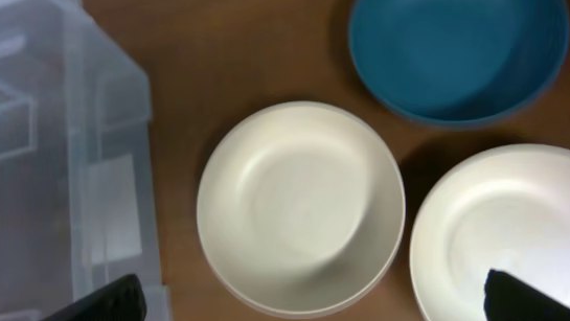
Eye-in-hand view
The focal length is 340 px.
<question>Facing the same way as the lens, would the blue bowl at (459,43) be off to your right or left?</question>
<answer>Right.</answer>
<question>Say the container at (71,181) is blown leftward. Does it drift toward the edge or the middle of the image?</question>
<answer>The edge.</answer>
<question>To reach the container at (71,181) from the image centre, should the gripper move towards or away from the image's left edge?</question>
<answer>Towards.</answer>
